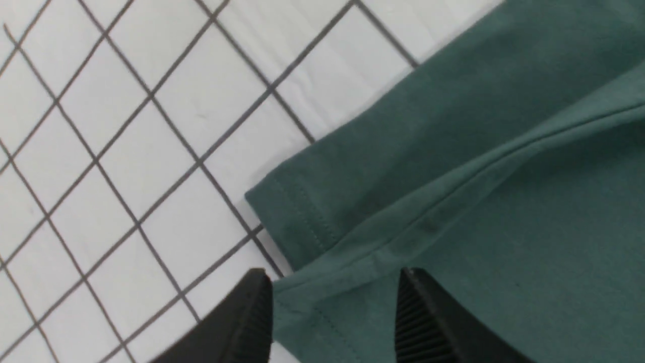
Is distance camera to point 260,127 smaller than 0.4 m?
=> Yes.
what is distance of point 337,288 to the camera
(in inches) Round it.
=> 6 in.
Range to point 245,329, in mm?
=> 86 mm.
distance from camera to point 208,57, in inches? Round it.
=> 7 in.
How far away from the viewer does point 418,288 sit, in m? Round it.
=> 0.10 m.
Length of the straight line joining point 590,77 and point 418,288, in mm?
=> 77 mm.
